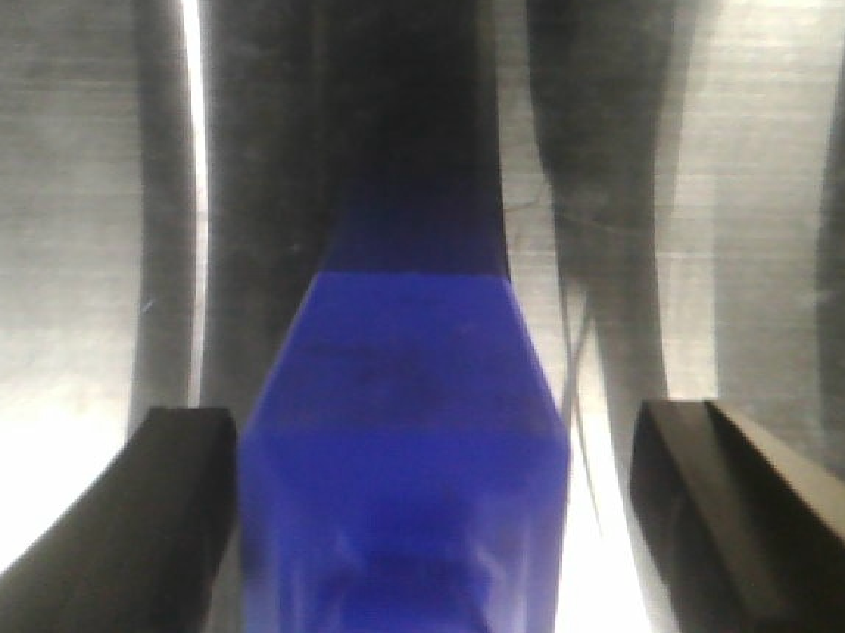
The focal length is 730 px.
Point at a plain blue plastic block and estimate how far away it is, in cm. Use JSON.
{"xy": [404, 457], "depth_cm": 9.6}
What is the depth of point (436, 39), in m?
0.15
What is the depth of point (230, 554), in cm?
20.1
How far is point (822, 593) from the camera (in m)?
0.07
